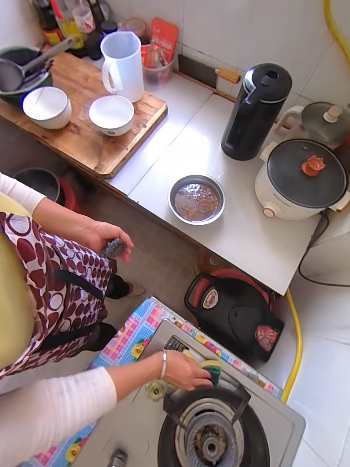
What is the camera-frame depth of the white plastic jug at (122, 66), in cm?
71.7
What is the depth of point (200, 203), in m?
0.647
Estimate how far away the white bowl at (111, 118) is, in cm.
72.0
